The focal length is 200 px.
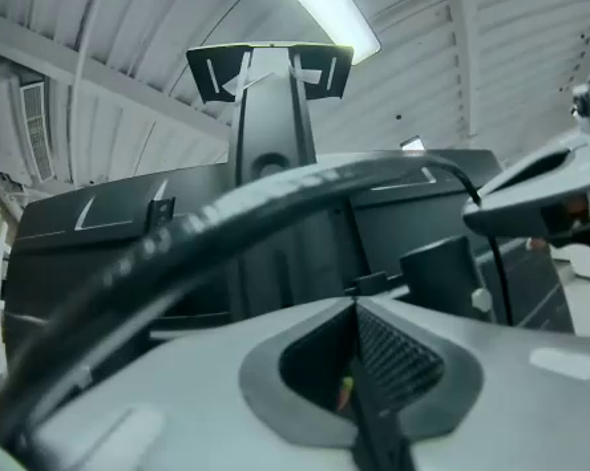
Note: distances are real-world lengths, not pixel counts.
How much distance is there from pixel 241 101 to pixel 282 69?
0.235 ft

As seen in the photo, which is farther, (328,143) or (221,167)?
(328,143)

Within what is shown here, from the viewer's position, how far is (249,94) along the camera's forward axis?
0.182 meters

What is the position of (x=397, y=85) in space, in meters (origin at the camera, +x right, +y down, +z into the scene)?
(0.817, -1.268, 1.237)

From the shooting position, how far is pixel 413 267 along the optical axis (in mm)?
110

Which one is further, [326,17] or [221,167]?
[326,17]

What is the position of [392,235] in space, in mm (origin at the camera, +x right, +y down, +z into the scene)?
(130, 3, 250)

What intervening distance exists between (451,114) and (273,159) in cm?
251.4

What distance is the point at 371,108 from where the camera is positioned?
4.955 feet

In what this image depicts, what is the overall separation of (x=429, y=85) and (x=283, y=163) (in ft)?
6.559

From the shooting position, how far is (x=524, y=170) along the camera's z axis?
81 millimetres

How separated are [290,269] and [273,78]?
20.6cm

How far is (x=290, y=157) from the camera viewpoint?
16.0 centimetres

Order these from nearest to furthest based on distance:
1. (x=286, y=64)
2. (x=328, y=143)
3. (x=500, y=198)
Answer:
(x=500, y=198) → (x=286, y=64) → (x=328, y=143)

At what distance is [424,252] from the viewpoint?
0.103 m

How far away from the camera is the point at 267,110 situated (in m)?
0.175

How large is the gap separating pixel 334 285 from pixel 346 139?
217.5 centimetres

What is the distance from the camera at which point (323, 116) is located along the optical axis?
1.610 meters

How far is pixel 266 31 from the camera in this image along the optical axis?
0.852 m

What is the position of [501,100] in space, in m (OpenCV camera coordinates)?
(2.355, -1.542, 1.190)

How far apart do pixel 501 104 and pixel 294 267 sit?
3092mm

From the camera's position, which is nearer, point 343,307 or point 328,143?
point 343,307

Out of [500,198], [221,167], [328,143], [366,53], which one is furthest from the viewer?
[328,143]
